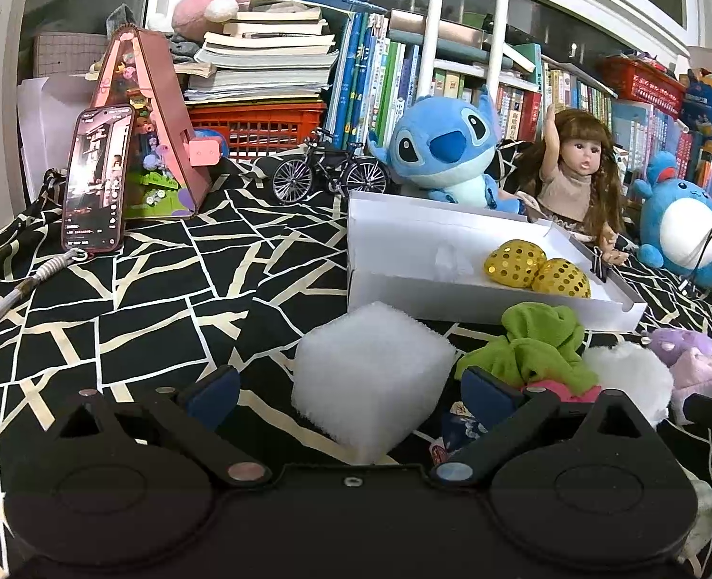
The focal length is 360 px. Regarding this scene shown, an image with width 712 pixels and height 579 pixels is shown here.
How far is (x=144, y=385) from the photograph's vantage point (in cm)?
17.5

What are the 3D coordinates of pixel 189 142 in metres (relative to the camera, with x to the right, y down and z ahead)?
(-0.209, -0.185, 0.385)

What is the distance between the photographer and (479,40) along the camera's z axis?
47.3cm

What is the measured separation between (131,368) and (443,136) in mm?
405

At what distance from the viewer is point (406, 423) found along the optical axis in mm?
163

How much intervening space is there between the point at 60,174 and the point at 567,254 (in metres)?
0.727

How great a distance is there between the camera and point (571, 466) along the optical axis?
53mm

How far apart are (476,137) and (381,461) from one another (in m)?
0.401

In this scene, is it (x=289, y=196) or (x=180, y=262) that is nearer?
(x=180, y=262)

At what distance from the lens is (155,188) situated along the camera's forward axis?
380 millimetres

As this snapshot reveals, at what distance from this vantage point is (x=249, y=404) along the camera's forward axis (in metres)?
0.176

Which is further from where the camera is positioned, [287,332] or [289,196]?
[289,196]

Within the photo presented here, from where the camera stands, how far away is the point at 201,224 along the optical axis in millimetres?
383

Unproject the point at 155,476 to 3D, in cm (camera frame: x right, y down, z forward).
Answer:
(-3.6, 3.4, 5.0)

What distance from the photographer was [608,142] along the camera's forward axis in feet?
1.387

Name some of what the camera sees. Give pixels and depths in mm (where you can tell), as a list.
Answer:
- dark blue patterned cloth (460, 430): 152 mm
- green cloth (541, 345): 166 mm
- pink scrunchie (564, 393)

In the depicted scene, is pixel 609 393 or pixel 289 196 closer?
pixel 609 393

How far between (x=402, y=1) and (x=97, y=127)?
72.1 centimetres
